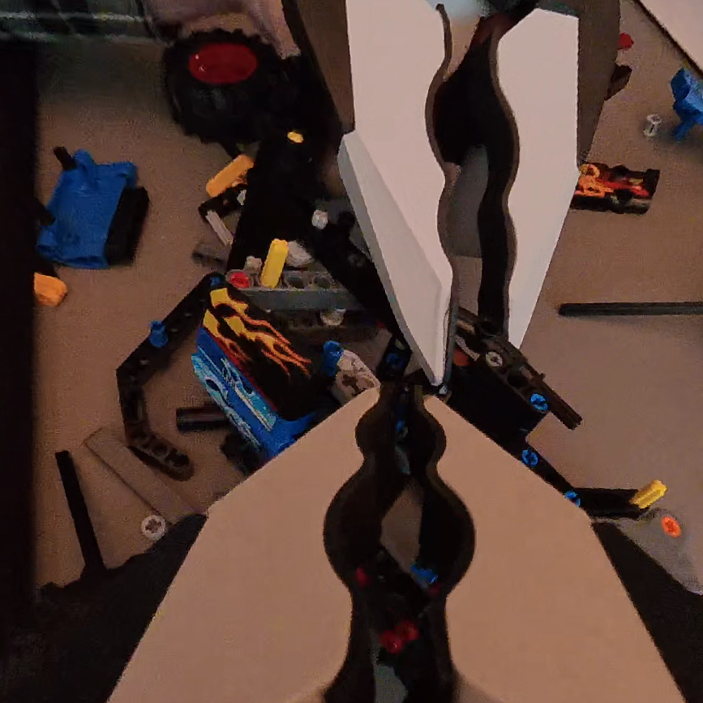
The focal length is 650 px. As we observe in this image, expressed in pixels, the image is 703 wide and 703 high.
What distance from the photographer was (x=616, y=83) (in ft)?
1.148

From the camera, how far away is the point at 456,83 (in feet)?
0.698

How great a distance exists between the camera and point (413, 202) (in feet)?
0.562

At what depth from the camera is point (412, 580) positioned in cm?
17.2

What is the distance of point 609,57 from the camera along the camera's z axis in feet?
0.626

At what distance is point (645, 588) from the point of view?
7.6 centimetres

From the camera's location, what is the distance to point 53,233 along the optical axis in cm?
26.9

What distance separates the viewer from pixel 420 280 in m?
0.171

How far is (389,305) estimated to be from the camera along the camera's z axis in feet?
0.584
